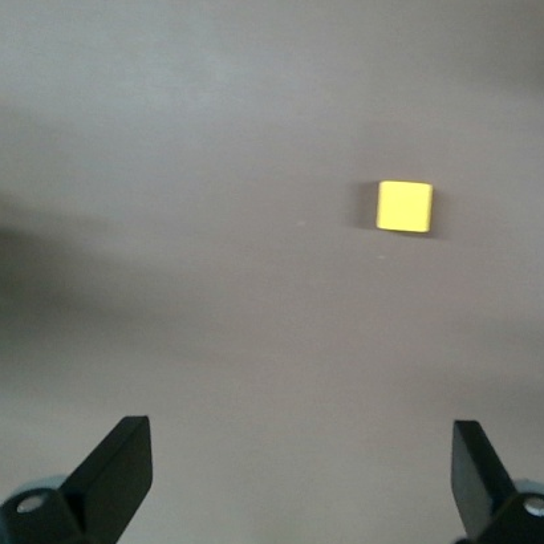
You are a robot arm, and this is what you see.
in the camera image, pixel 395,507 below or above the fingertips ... Below
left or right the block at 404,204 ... Right
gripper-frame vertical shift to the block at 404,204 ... 6 cm up
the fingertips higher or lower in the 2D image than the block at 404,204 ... Lower
